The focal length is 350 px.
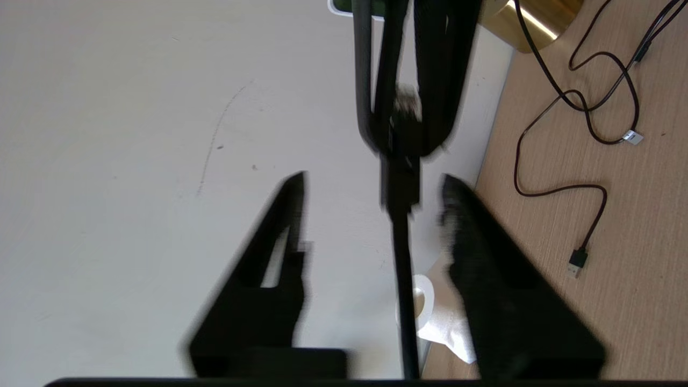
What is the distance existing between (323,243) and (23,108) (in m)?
0.37

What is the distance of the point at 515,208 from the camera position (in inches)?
18.18

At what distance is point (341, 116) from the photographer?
484 millimetres

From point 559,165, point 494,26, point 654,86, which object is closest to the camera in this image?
point 654,86

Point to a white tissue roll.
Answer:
(432, 295)

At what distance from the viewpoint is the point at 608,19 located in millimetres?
430

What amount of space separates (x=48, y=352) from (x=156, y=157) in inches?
9.35

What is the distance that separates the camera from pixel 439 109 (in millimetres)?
111

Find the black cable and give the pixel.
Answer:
(400, 242)

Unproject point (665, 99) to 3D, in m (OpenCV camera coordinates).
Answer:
(0.314, -0.096, 0.337)

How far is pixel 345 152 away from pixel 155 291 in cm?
29.3

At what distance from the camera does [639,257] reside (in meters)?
0.31

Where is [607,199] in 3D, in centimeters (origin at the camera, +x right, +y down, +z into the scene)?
(27.1, 0.3, 35.4)

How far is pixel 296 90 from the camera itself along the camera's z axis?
0.47 metres

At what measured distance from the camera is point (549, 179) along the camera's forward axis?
427 mm

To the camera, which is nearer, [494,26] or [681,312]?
[681,312]

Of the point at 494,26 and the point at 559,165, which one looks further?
the point at 494,26

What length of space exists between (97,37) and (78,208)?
0.655ft

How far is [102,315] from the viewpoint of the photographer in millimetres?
386
